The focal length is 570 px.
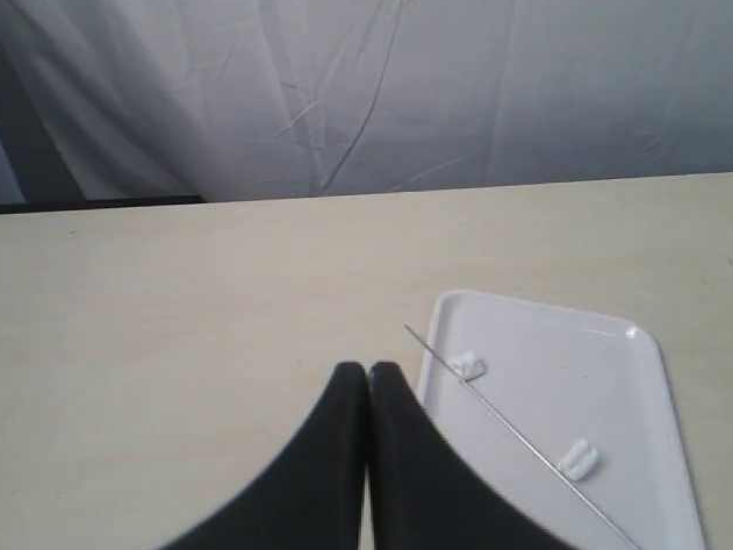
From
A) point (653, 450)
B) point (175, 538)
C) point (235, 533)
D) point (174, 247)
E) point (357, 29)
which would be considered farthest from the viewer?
point (357, 29)

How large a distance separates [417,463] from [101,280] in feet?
1.780

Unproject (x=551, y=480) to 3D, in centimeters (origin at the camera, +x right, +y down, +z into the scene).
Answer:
(13.1, 14.6, 41.8)

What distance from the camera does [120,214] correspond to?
0.640 m

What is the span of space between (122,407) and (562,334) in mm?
382

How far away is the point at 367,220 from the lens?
2.180 ft

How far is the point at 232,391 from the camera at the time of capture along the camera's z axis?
46.5 cm

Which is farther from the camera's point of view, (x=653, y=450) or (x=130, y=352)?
(x=130, y=352)

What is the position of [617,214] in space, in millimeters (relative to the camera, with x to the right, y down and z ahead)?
(307, -74, 705)

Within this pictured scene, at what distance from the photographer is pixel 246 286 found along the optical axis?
562 mm

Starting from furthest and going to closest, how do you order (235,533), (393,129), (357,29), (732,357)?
1. (393,129)
2. (357,29)
3. (732,357)
4. (235,533)

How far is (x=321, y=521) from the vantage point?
65 mm

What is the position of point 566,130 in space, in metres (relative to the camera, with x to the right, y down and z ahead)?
(0.291, -0.210, 0.830)

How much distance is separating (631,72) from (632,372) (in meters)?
0.473

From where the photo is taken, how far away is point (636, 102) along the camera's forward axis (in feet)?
2.658

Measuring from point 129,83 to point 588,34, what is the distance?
0.596m

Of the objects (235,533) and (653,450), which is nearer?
(235,533)

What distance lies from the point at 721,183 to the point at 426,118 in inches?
16.00

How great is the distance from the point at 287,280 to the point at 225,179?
1.035 ft

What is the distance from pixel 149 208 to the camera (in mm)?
652

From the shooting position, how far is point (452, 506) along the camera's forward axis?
7.0cm

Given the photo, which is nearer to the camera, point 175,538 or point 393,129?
point 175,538

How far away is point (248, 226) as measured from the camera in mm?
639
